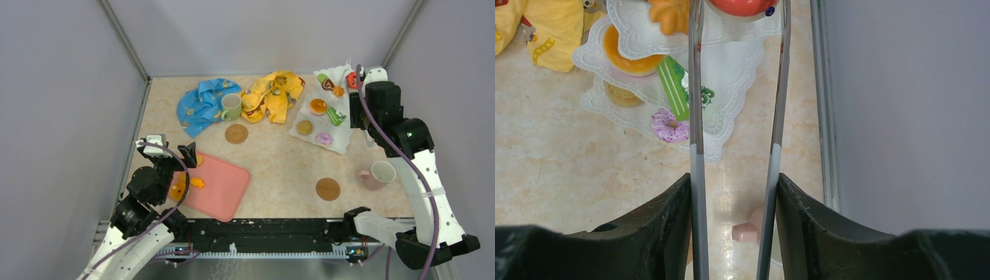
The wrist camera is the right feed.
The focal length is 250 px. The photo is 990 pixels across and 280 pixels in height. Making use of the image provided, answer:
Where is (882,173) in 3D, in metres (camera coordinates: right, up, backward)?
(0.249, -0.058, -0.447)

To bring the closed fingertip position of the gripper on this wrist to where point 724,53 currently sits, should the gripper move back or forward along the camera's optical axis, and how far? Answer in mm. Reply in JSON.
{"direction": "forward", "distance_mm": 199}

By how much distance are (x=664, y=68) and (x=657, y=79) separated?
0.098 feet

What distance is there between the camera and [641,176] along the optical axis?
0.434m

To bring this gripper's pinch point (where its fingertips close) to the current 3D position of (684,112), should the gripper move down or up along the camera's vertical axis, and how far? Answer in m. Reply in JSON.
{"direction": "up", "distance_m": 0.054}

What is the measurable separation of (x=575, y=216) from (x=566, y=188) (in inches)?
1.90

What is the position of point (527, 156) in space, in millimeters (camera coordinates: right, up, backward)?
(-341, -23, -395)

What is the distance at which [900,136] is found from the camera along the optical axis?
410 millimetres

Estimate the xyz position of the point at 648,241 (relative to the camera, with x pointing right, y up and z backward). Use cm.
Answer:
(-2.5, -2.7, -6.7)

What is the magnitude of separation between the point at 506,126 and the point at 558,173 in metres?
0.107

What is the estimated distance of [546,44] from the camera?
410mm

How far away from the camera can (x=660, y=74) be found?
0.301m

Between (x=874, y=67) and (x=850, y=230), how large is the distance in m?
0.475

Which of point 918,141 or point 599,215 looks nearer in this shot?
point 918,141

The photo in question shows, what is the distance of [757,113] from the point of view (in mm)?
500

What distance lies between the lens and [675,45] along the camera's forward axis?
0.212 metres

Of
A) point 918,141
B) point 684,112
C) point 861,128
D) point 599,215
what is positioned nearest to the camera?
point 684,112

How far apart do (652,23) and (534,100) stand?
330mm

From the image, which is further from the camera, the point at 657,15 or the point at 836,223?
the point at 657,15

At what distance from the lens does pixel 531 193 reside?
0.391 metres

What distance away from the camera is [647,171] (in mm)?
437

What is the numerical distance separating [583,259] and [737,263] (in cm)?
46.1

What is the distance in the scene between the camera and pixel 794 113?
521mm

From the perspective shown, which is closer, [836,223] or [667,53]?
[836,223]

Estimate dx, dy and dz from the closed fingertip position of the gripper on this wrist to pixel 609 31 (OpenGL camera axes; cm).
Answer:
(-14.8, 14.7, -13.6)

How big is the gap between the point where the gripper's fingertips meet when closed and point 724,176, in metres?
0.325

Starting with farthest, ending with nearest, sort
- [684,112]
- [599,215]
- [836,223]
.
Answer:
1. [599,215]
2. [684,112]
3. [836,223]
